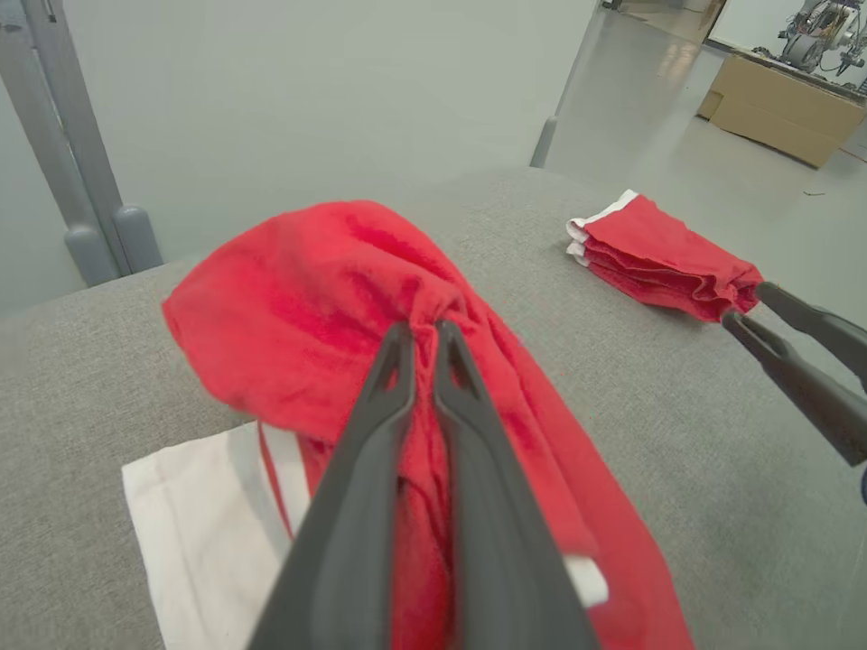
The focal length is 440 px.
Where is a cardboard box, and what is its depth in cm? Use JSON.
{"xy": [769, 102], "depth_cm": 197.2}
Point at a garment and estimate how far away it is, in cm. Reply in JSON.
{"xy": [637, 246], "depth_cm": 39.7}
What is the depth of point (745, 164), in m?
1.946
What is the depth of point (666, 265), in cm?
37.6
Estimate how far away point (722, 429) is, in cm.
32.1
